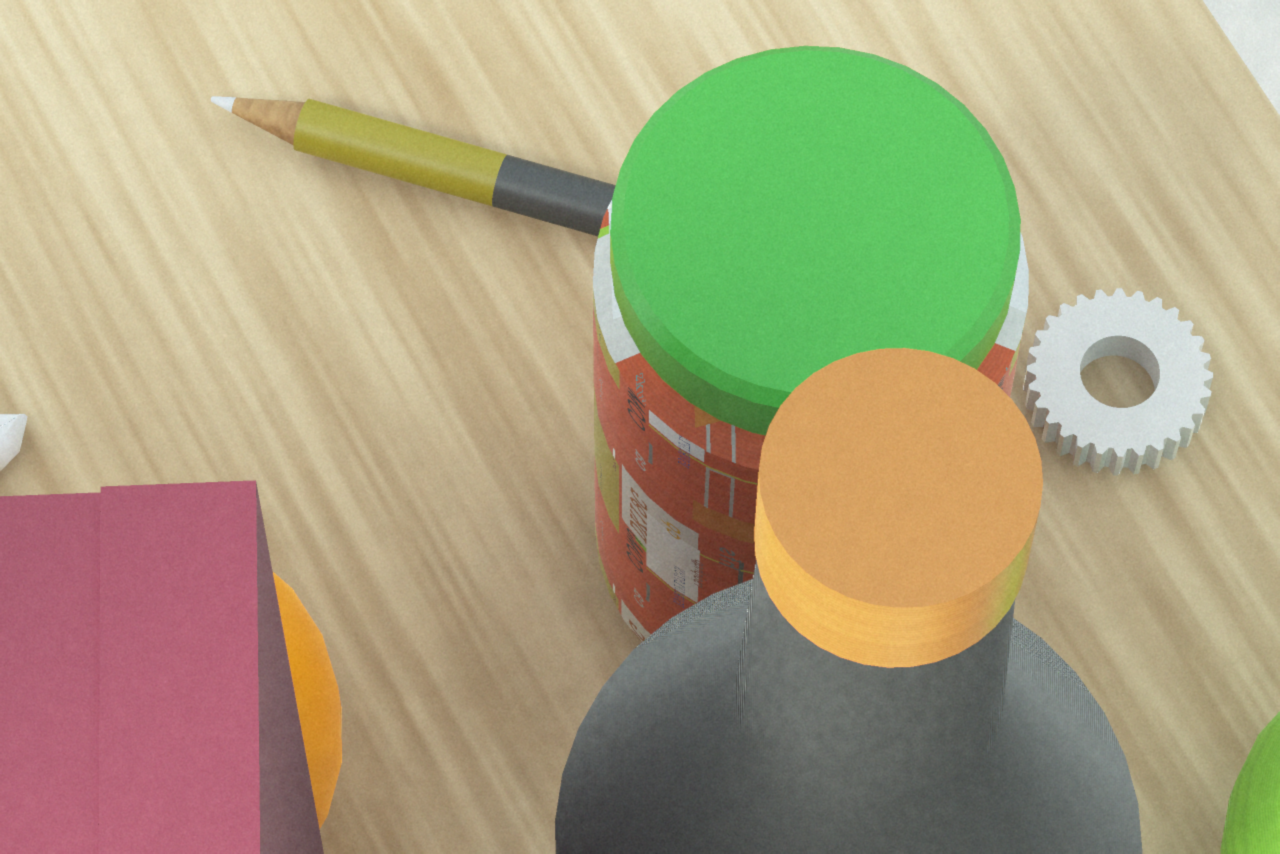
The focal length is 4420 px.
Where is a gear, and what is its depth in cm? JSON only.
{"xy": [1137, 342], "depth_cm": 79.9}
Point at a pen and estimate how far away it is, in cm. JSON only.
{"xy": [431, 161], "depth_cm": 81.1}
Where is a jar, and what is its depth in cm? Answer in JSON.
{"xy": [774, 286], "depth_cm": 67.2}
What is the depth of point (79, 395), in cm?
80.2
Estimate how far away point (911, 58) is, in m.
0.831
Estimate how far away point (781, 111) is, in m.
0.684
